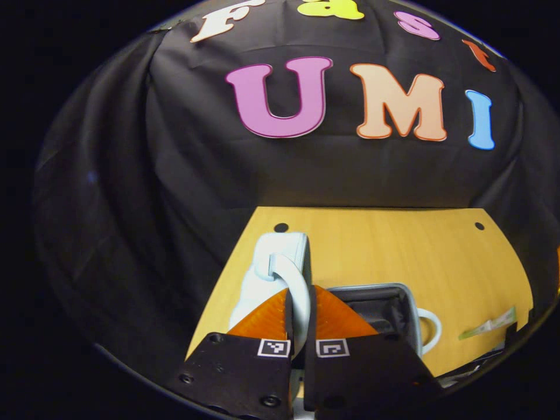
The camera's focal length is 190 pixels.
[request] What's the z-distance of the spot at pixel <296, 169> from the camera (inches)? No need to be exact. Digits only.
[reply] 25
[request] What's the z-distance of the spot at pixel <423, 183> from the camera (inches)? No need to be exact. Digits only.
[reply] 21
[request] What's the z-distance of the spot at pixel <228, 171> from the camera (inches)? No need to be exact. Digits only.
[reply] 27
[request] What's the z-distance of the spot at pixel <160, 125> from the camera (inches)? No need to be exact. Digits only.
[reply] 22
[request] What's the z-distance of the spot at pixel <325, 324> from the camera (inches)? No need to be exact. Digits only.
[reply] 3
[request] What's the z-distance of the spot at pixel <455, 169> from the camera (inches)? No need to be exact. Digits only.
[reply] 18
